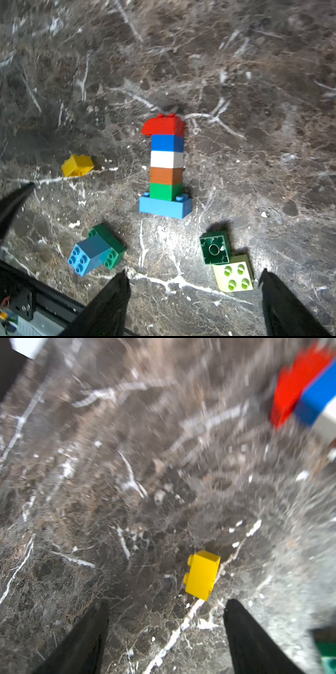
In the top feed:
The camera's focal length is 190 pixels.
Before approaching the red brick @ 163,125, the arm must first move 4 centimeters to the left and 3 centimeters up.
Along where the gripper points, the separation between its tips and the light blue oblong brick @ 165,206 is 13 centimeters.
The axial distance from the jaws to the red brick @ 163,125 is 17 centimeters.
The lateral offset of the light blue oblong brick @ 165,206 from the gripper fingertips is 4 centimeters to the left.
